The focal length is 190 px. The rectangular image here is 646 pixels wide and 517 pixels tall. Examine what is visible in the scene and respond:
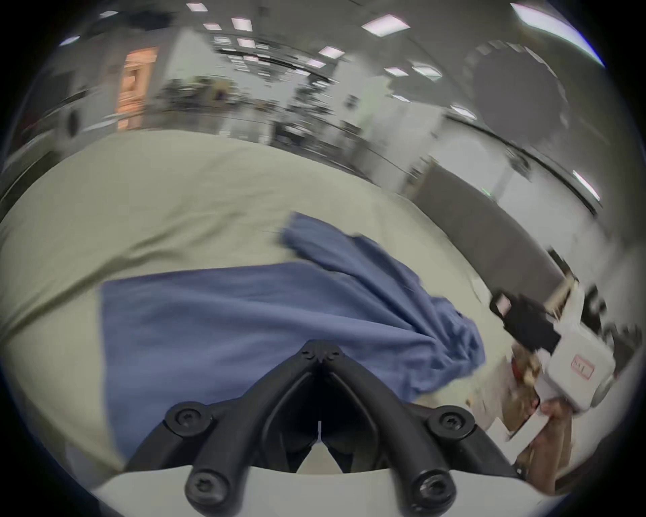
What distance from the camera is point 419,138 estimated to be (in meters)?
2.289

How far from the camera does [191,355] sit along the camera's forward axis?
14.0 centimetres

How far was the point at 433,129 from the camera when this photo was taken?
203.6 cm

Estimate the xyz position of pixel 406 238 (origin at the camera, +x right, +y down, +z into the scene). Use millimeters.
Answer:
(285, -72, 615)

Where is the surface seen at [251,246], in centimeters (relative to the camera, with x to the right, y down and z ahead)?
(-11.2, -2.0, 28.5)

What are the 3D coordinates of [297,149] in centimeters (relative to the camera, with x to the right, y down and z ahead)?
(-50.0, -214.8, 331.9)

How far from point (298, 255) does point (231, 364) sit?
201 millimetres

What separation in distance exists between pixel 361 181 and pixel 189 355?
1071 millimetres

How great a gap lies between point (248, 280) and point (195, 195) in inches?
9.59

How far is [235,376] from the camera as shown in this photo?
0.482 ft

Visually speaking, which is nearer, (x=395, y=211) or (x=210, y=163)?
(x=210, y=163)

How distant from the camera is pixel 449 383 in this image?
0.228m

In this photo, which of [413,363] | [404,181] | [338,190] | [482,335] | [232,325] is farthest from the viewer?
[404,181]

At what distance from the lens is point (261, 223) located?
34.1 centimetres

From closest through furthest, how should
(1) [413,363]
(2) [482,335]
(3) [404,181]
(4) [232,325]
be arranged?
1. (4) [232,325]
2. (1) [413,363]
3. (2) [482,335]
4. (3) [404,181]

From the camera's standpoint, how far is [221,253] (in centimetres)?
24.8

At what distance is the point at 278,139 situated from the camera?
329.9 centimetres

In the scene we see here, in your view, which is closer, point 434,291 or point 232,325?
point 232,325

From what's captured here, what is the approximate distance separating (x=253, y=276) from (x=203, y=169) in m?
0.389

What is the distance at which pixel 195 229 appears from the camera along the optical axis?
10.10 inches

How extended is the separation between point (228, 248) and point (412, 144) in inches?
126.01

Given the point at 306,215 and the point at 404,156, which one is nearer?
the point at 306,215

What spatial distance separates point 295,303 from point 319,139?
4475 mm
